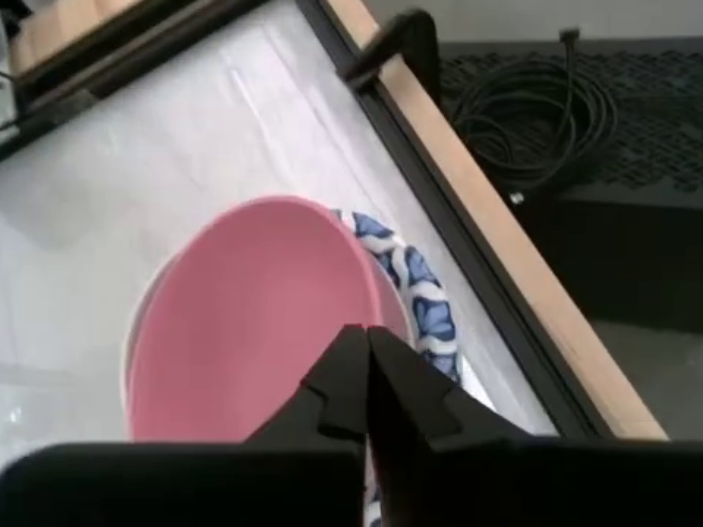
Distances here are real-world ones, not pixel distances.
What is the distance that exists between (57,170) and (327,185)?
0.272 metres

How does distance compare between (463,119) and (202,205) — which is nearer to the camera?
(202,205)

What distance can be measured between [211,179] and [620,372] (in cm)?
31.5

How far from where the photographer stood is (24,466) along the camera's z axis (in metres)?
0.033

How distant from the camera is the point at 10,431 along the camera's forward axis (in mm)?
344

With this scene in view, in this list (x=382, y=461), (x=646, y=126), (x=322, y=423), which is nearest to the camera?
(x=322, y=423)

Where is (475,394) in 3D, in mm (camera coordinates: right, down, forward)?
(72, 78, 285)

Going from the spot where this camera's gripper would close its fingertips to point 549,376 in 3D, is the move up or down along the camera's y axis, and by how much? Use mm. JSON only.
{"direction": "down", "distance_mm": 43}

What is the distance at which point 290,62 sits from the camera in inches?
15.97

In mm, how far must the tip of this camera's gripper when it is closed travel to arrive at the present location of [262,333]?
141

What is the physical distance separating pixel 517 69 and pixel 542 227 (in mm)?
206

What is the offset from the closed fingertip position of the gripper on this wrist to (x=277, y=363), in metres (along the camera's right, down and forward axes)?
(-0.040, 0.031, 0.125)

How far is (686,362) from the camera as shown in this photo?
0.960 m

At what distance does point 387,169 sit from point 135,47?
288 millimetres

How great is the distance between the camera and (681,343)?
38.26 inches

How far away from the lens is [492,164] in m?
0.604

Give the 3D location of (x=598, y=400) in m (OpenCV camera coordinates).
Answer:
(0.129, 0.072, 0.258)

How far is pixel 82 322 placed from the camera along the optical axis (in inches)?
14.31

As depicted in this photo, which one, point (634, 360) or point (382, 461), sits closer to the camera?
point (382, 461)

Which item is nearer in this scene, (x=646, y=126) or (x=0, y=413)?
(x=0, y=413)

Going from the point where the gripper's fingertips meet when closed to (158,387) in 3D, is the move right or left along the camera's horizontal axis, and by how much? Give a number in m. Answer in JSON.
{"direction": "left", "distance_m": 0.099}

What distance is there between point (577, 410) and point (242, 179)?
0.917 feet

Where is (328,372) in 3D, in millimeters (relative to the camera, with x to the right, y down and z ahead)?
(-4, 18, 78)

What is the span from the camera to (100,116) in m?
0.439

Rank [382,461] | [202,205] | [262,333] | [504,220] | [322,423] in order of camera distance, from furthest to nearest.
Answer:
[202,205]
[504,220]
[262,333]
[382,461]
[322,423]

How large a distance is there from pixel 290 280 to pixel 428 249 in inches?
4.64

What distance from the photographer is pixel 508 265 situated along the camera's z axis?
0.288m
